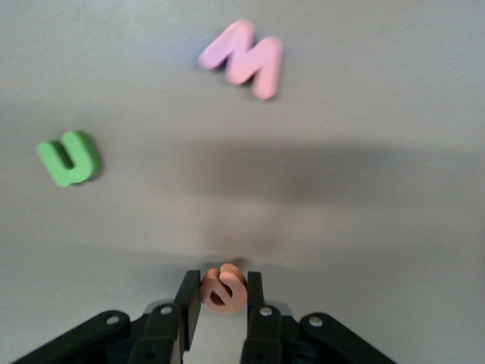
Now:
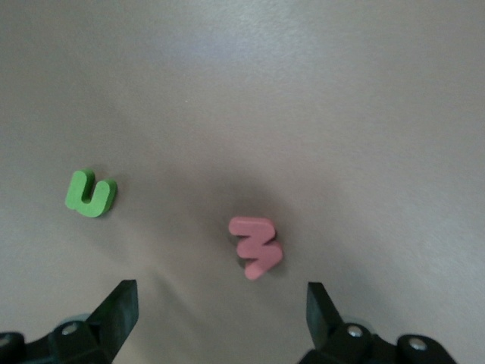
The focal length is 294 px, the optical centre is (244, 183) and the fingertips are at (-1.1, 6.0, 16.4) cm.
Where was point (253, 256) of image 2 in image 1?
[252, 69]
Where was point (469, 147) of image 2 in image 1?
out of view
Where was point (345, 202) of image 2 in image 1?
out of view
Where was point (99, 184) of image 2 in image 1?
[67, 139]
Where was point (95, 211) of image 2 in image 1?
[87, 168]
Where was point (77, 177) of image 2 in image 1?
[44, 151]
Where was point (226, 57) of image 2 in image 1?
out of view
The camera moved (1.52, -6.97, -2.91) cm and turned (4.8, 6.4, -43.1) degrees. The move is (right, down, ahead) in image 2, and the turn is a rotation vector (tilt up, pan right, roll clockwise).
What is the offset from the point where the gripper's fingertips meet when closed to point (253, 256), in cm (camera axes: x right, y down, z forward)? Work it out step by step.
Match in image 1: (252, 69)
Lens distortion: small
With the camera's turn undone = (252, 69) rotated by (-4.8, -6.4, 43.1) degrees = (287, 119)
Shift in y = 119 − 256 = -137 px
Pixels from centre = 119 − 183 = -64 px
Depth = (focal length × move down − pixels from centre × move ahead) / shift = (294 × (-6.97) − (-64) × (-2.91)) / (-137) = (-2049.18 − 186.24) / (-137) = -2235.42 / (-137) = 16.3 cm
Right of the camera = (x − centre x) × depth / focal length = (253 − 244) × 16.3 / 294 = 0.5 cm
Down from the camera = (y − centre y) × depth / focal length = (256 − 183) × 16.3 / 294 = 4.0 cm
From the fingertips = (right, down, depth) − fingertips = (0.5, 4.0, 16.3) − (-1.1, 6.0, 16.4) = (1.6, -2.0, -0.1) cm
If I closed now, would that point be between the fingertips? no
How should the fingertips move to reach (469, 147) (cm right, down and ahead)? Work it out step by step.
Match in image 1: out of view, so can't triangulate
Depth ≈ 15.2 cm
Right of the camera ≈ 11.8 cm
Down from the camera ≈ -1.9 cm
From the fingertips = (right, down, depth) − fingertips = (11.8, -1.9, 15.2) − (-1.1, 6.0, 16.4) = (12.9, -7.9, -1.2) cm
If I closed now, would that point be between the fingertips? no
